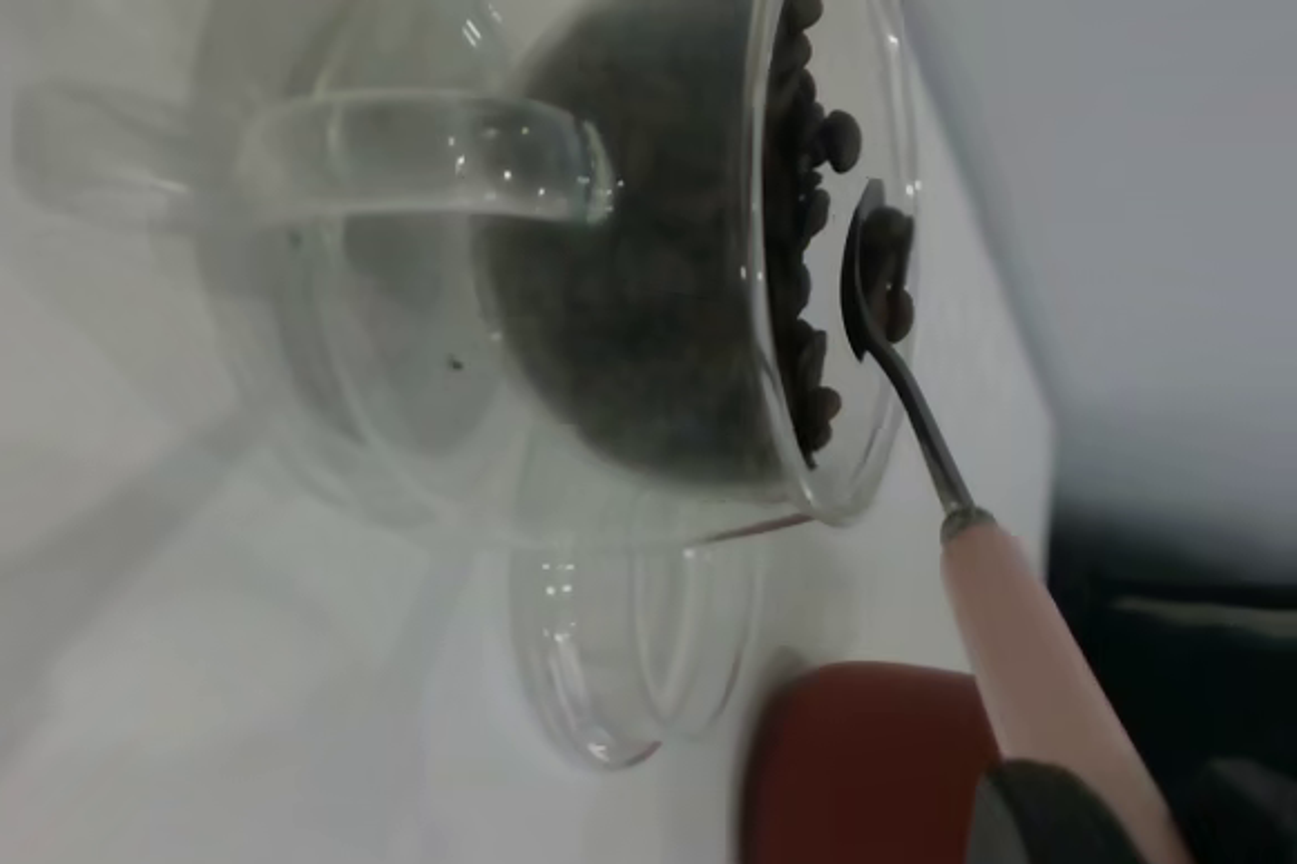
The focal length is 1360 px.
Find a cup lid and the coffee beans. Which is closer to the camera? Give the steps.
Cup lid: pixel (628, 650), depth ≈ 33.3 cm
Coffee beans: pixel (820, 202), depth ≈ 23.1 cm
Compare the depths: 23.1 < 33.3
Closer to the camera: coffee beans
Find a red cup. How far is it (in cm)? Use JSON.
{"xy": [860, 813], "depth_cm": 37.8}
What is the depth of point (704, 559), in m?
0.38
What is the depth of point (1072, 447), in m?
0.97
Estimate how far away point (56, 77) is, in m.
0.18
